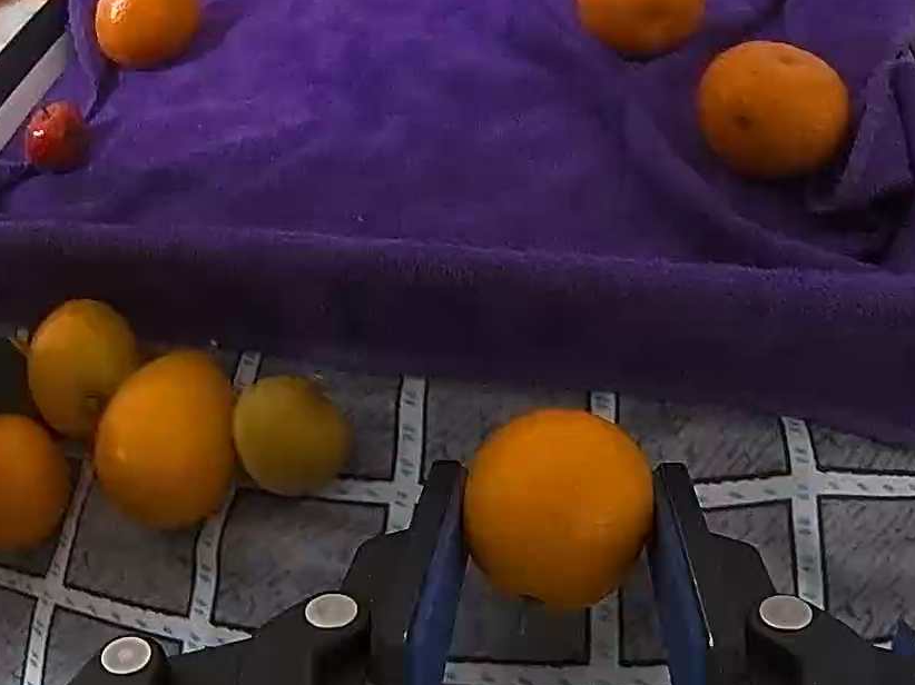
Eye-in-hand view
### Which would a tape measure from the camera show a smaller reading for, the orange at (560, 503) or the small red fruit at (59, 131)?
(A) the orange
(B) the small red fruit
A

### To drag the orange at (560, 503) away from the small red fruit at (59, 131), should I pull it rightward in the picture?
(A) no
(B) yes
B

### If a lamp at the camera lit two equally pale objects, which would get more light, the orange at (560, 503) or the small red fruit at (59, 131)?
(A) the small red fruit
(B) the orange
B

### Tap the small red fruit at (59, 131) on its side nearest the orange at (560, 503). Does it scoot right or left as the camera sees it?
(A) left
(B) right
A

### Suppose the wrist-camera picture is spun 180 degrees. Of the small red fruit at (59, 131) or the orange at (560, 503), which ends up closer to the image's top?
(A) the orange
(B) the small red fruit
A

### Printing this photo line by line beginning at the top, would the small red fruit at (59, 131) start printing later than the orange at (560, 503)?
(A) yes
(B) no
B

